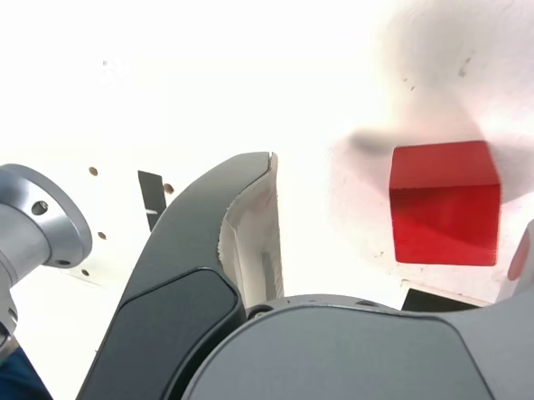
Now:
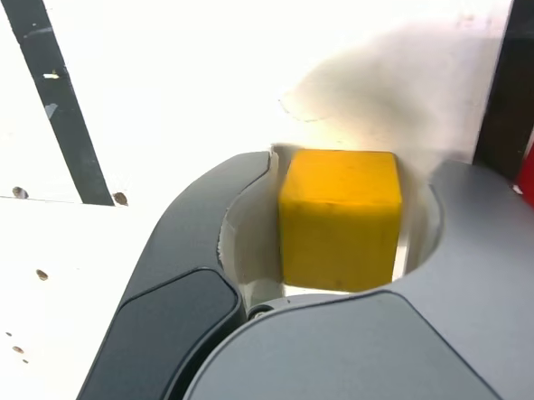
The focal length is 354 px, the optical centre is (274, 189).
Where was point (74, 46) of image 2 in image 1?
hidden
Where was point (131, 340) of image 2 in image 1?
on the gripper
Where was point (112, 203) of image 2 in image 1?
hidden
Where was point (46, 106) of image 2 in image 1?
hidden
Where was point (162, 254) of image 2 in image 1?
on the gripper
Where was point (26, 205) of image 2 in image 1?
hidden
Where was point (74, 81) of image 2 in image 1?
hidden
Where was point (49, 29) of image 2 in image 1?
hidden
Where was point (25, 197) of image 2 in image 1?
hidden
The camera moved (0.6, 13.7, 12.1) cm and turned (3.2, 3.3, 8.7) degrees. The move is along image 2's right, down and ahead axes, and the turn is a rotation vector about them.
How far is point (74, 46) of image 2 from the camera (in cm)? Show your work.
Same point in image 1: hidden, so can't triangulate
Estimated depth ≈ 14.6 cm
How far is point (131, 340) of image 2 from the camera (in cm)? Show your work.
Same point in image 1: it moves with the camera, so can't triangulate
Estimated depth ≈ 6.3 cm
